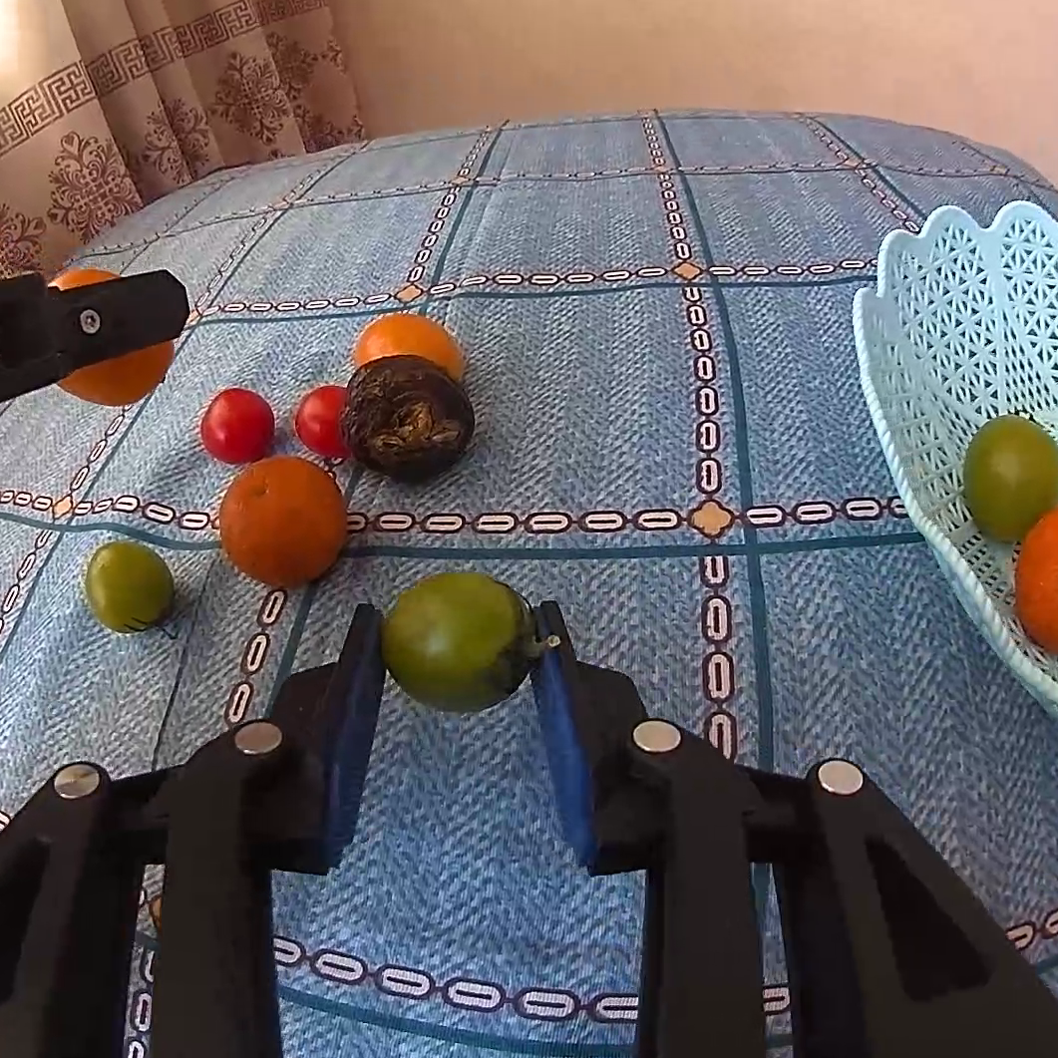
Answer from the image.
[request] In this frame rotated by 180 degrees, is the green tomato seen at (460, 645) to the right or left of the orange seen at (282, 511)?
[reply] Left
[request] Suppose a robot labels objects in order along a horizontal pass, and the green tomato seen at (460, 645) gets an earlier label than the green fruit seen at (127, 582). Did it start at the left or right?
[reply] Right
[request] The orange seen at (282, 511) would vanish from the frame earliest under a pan in which direction, right or left?
[reply] Right
[request] If the orange seen at (282, 511) were moved to exactly where the green tomato seen at (460, 645) is, would it look smaller in the photo?
[reply] No
[request] With depth measured from the camera, does `depth(the green tomato seen at (460, 645)) < depth(the green fruit seen at (127, 582))` hold?
[reply] Yes
[request] To slip past the green fruit seen at (127, 582) without contact, should the gripper travel along the left or right part of the frame?
[reply] Right
